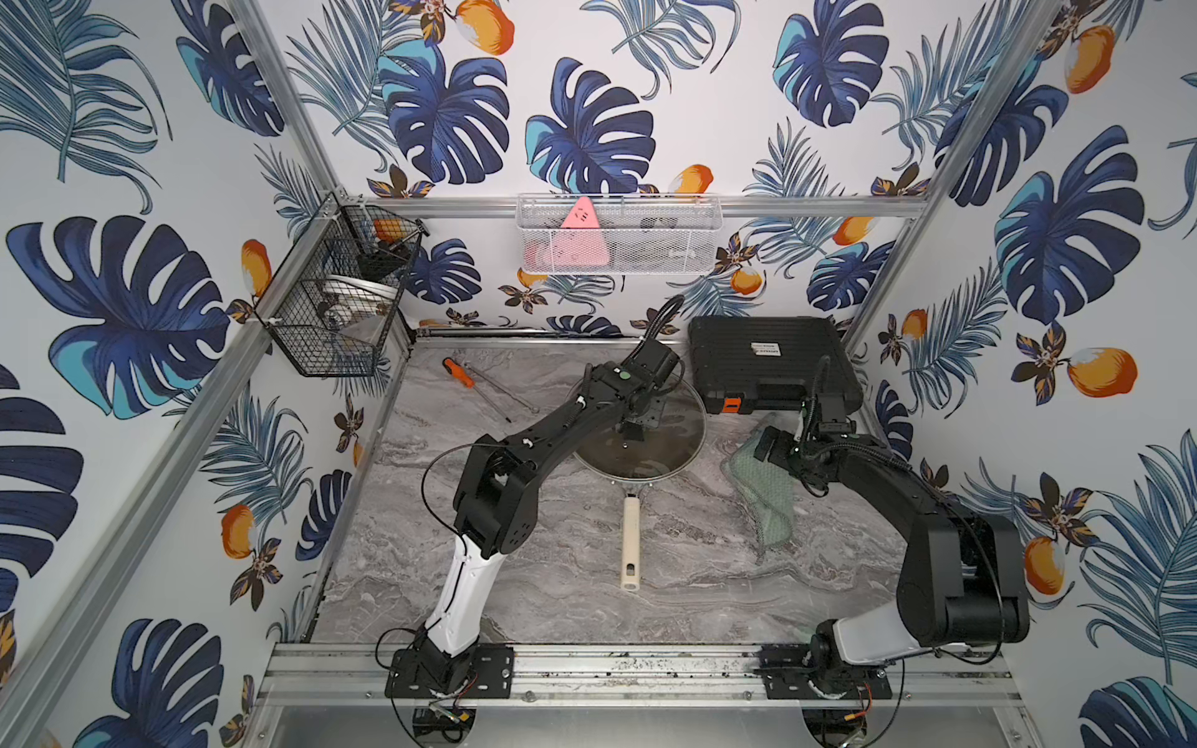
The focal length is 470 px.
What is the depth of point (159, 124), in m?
0.581
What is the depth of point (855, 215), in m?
0.996
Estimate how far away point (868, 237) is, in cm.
103.0
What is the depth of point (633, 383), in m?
0.666
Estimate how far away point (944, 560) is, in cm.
45.3
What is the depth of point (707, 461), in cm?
101.5
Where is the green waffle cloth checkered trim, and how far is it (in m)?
(769, 492), 0.944 m
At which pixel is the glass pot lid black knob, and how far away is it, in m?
(671, 443), 1.000 m
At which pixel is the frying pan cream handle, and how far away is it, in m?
(630, 527), 0.813 m
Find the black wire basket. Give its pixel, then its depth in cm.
(330, 308), 85.1 cm
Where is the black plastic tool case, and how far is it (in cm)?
(751, 363), 111.3 cm
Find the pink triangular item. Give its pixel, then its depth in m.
(580, 236), 0.934 m
